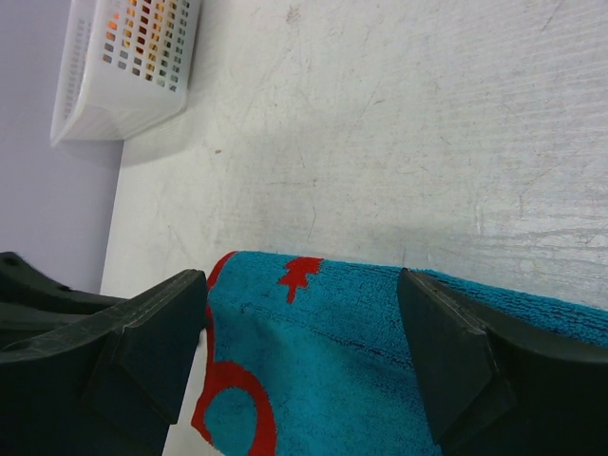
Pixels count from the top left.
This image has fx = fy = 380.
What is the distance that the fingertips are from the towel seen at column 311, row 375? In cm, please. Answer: Around 6.0 centimetres.
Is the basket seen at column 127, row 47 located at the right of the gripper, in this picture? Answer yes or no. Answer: No.
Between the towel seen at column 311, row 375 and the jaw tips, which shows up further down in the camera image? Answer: The towel seen at column 311, row 375.
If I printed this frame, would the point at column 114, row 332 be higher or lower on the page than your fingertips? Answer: Lower.
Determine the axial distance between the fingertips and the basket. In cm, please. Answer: Around 27.8 centimetres.
